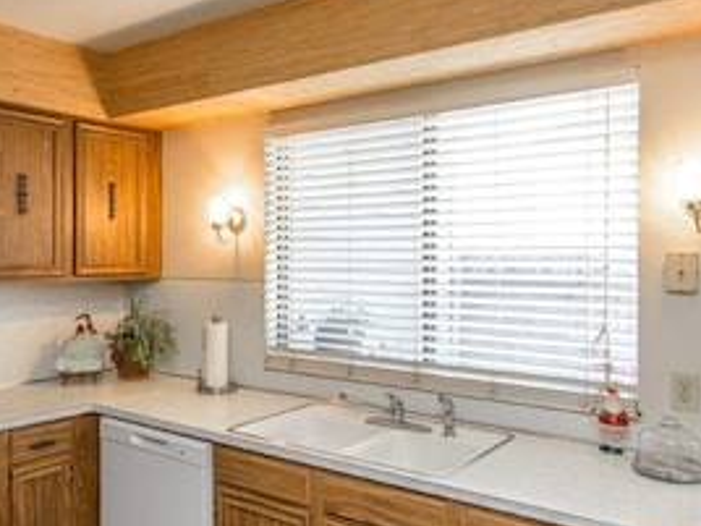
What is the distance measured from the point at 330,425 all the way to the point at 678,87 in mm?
1711

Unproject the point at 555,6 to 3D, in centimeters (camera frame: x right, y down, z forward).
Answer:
(56, -71, 197)

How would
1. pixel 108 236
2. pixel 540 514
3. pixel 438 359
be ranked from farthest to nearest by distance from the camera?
pixel 108 236 > pixel 438 359 > pixel 540 514

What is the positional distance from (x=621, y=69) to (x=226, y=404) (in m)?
1.97

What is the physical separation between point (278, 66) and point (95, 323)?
5.90 ft

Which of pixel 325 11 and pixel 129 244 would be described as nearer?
pixel 325 11

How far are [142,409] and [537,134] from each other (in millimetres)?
1860

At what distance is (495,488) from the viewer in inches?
75.9

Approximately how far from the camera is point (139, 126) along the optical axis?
3.39 metres

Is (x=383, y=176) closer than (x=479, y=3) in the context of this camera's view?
No

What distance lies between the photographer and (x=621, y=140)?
2310 mm

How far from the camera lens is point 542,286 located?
8.10ft

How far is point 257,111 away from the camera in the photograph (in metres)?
3.16

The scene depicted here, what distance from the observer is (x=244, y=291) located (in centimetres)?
328

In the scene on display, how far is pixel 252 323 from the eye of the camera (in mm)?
3246

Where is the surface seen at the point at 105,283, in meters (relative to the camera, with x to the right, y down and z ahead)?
(-1.35, 0.12, 3.60)

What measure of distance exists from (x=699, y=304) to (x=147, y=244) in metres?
2.48

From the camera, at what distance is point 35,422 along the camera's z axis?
8.56ft

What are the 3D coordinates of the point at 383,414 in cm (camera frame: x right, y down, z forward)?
(12, 61, 275)

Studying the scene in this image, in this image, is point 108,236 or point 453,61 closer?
point 453,61

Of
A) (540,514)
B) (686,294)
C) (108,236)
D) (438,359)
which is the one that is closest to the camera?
(540,514)

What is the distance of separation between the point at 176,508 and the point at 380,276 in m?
1.23

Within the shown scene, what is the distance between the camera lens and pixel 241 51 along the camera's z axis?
105 inches
